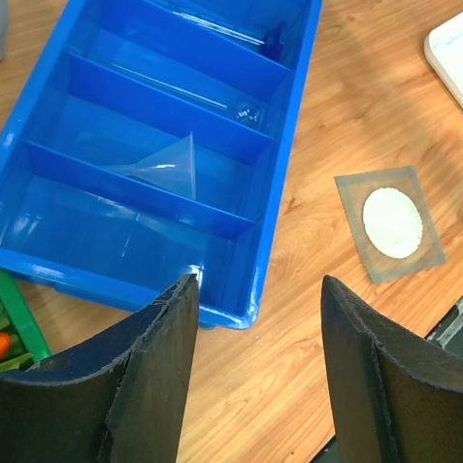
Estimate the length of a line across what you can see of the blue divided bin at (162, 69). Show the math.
Physical size ≈ 19.9 cm
Opposite edges: (12, 110), (286, 167)
Size in the image = √((286 − 12)² + (167 − 110)²) = 280 px
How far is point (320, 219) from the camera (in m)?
0.451
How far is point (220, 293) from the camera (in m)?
0.370
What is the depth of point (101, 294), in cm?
26.9
